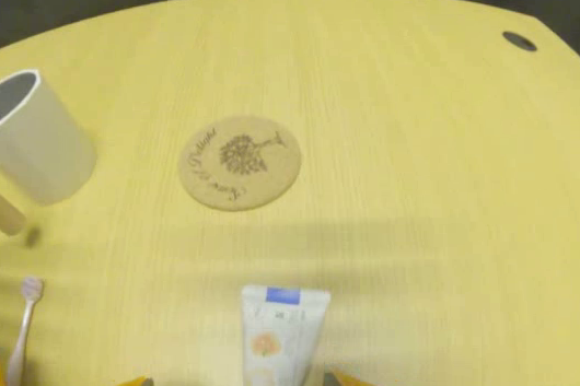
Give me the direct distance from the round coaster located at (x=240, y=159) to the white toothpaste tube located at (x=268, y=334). The straight-line distance between the round coaster located at (x=240, y=159) and the white toothpaste tube located at (x=268, y=334) is 14 centimetres.
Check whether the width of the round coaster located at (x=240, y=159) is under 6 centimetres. No
